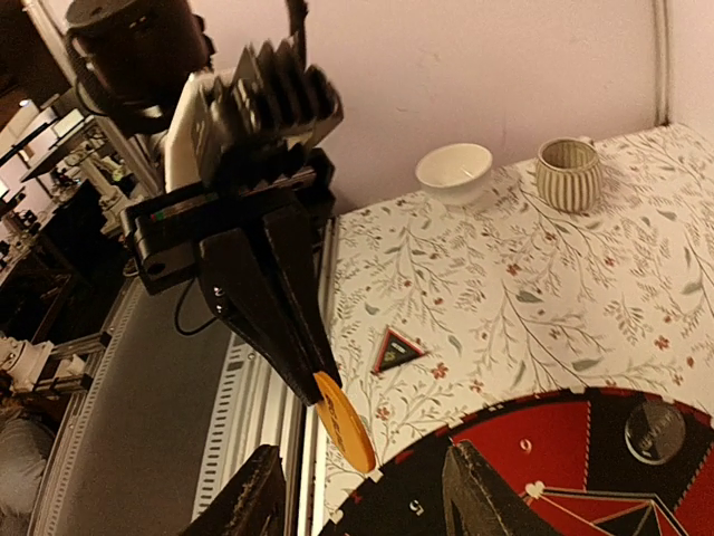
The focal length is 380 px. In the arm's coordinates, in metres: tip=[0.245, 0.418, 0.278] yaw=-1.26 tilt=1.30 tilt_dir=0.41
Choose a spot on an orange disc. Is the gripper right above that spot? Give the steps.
Orange disc: pixel (340, 419)
Going straight down, the gripper lands: below the picture
Offset right in the picture: about -0.020 m
Offset up in the picture: about 0.030 m
Picture right, in the arm's axes = (cos(yaw), sin(yaw)) = (cos(-1.26), sin(-1.26)) = (0.306, -0.952)
Picture up, in the arm's axes = (-sin(yaw), cos(yaw)) = (0.952, 0.306)
Move = offset right * picture right + offset up * picture up = -0.020 * (0.306, -0.952) + 0.030 * (0.952, 0.306) = (0.022, 0.028) m
New position = tip + move = (0.245, 0.418) + (0.022, 0.028) = (0.267, 0.446) m
Length of the move = sqrt(0.022^2 + 0.028^2) = 0.036 m
Lined up (within 0.02 m)? 0.036 >= 0.02, so no
